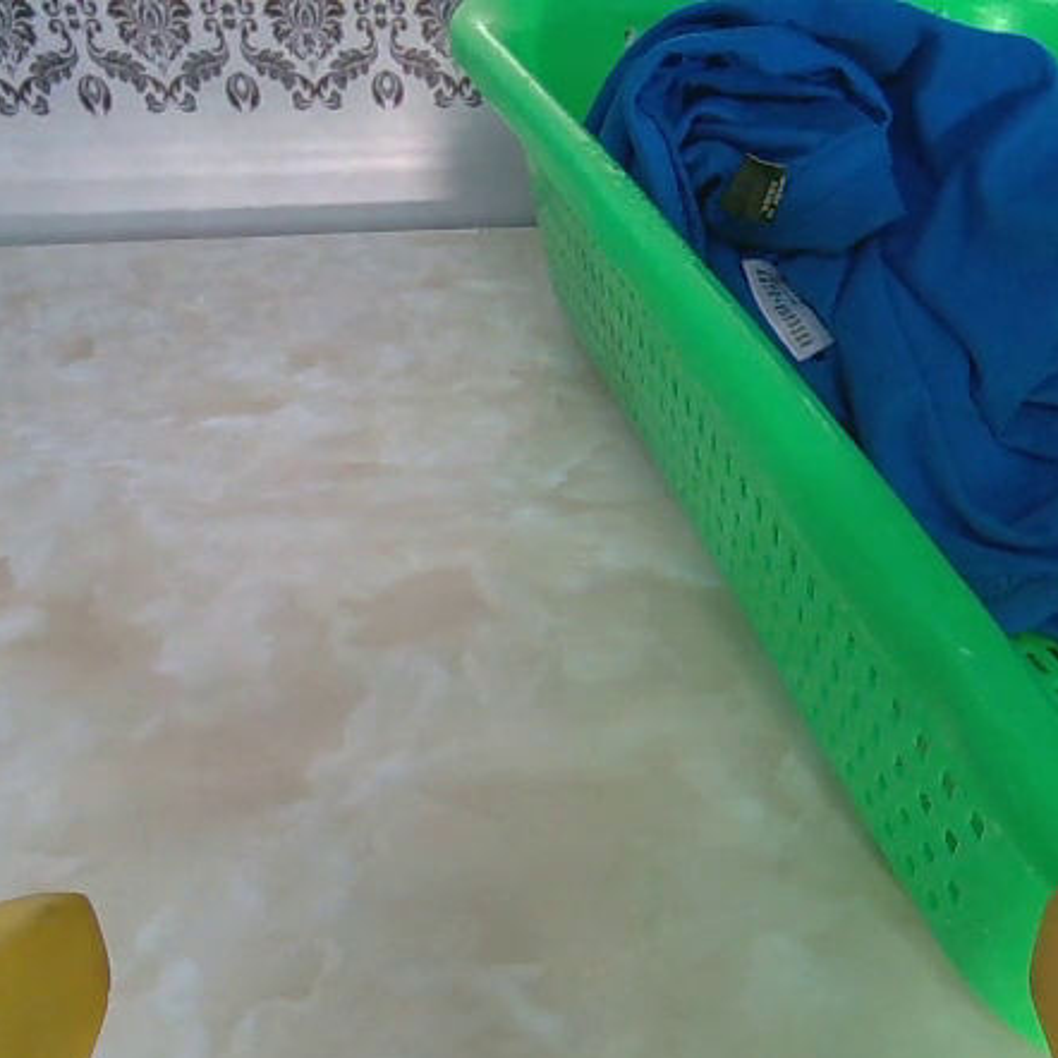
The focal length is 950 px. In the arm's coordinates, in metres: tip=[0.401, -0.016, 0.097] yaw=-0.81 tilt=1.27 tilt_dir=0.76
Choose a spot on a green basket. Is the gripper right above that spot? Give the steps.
Green basket: at (1011, 771)
Going straight down, the gripper lands: below the picture
Gap right in the picture ≈ 0.048 m
Gap up in the picture ≈ 0.017 m
Picture right, in the arm's axes = (cos(yaw), sin(yaw)) = (cos(-0.81), sin(-0.81)) = (0.689, -0.724)
Picture up, in the arm's axes = (-sin(yaw), cos(yaw)) = (0.724, 0.689)
Move = gap right · picture right + gap up · picture up = 0.048 · (0.689, -0.724) + 0.017 · (0.724, 0.689) = (0.045, -0.023) m
Goal = tip + move = (0.401, -0.016) + (0.045, -0.023) = (0.446, -0.039) m
Length of the move = √(0.045² + (-0.023)²) = 0.051 m
Lined up (within 0.02 m)? 0.051 ≥ 0.02, so no
